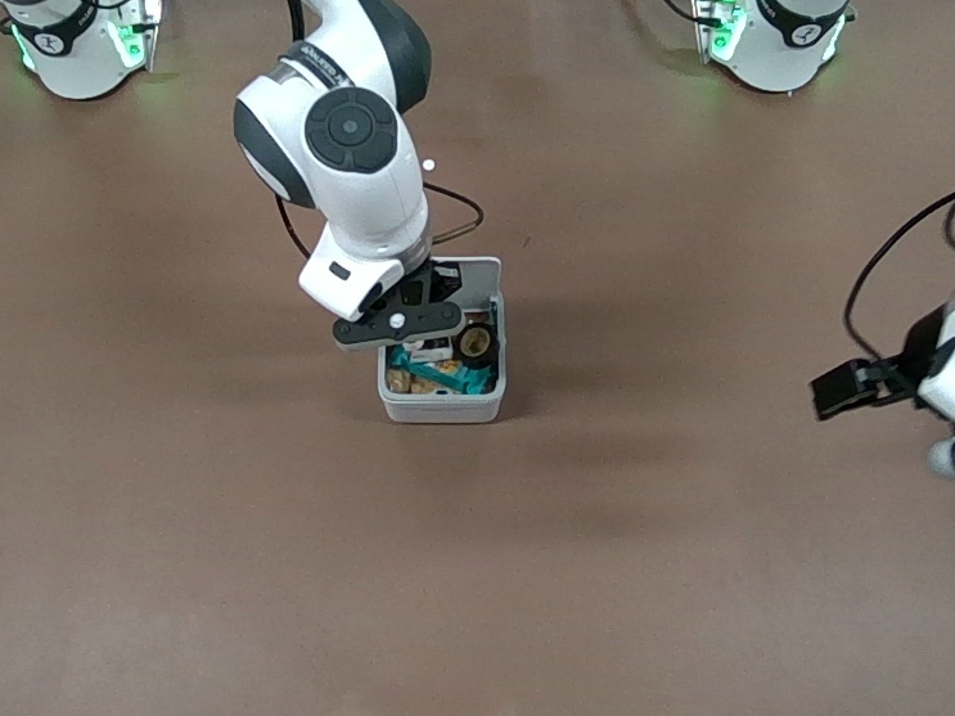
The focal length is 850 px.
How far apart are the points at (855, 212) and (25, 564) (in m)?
1.216
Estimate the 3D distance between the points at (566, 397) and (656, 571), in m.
0.244
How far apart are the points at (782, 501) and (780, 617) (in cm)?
14.1
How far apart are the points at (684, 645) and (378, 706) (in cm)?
36.9
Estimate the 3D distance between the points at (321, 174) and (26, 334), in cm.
73.3
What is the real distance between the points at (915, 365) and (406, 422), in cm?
62.1
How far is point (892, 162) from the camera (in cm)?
123.6
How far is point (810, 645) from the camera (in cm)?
100.3
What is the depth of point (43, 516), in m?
1.081
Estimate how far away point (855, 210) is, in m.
1.209
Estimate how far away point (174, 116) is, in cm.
129.0
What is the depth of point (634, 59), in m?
1.312
